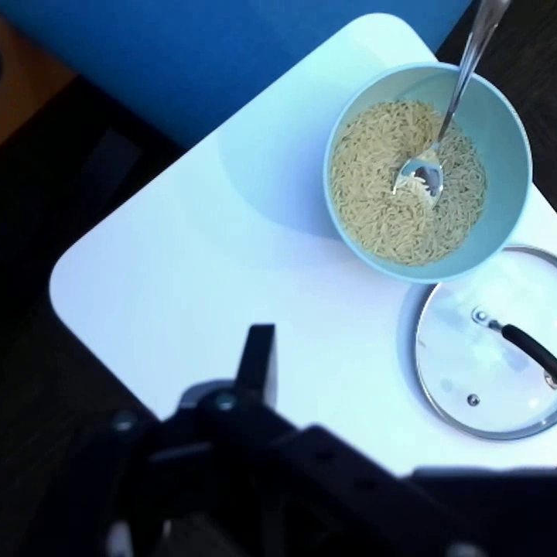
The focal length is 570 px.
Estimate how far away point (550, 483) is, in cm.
9.4
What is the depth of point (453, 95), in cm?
39.3
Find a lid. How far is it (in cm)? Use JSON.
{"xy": [493, 391], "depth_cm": 47.5}
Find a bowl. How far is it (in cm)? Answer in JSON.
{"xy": [418, 82], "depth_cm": 40.2}
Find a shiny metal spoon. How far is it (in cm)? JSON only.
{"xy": [421, 169], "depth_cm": 42.9}
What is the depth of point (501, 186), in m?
0.42
